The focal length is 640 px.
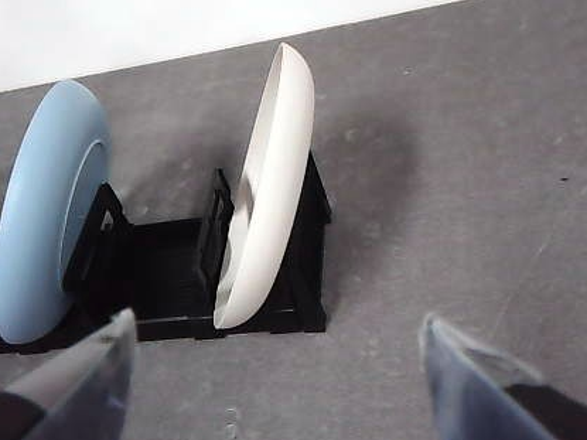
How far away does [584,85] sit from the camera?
1.839 feet

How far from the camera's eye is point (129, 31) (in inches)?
30.35

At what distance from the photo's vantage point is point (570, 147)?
1.696ft

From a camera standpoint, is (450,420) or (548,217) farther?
(548,217)

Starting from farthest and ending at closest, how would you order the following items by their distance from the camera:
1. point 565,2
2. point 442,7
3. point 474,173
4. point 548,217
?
point 442,7
point 565,2
point 474,173
point 548,217

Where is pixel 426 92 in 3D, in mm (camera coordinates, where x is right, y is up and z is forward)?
(127, 122, 613)

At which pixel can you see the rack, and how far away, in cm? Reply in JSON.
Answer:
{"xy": [156, 269], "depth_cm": 54.8}

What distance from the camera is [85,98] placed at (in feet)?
1.49

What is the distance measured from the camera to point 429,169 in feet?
1.79

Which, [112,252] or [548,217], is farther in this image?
[112,252]

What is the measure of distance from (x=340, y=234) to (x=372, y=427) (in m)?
0.17

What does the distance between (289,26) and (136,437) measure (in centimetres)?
49.8

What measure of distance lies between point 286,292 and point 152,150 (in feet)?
0.97

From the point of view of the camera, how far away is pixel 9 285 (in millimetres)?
391

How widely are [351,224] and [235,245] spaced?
9.7 centimetres

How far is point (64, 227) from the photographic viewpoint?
430mm

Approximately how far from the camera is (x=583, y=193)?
19.06 inches

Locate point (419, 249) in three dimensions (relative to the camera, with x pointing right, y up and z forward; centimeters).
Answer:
(9.7, -2.3, 49.1)
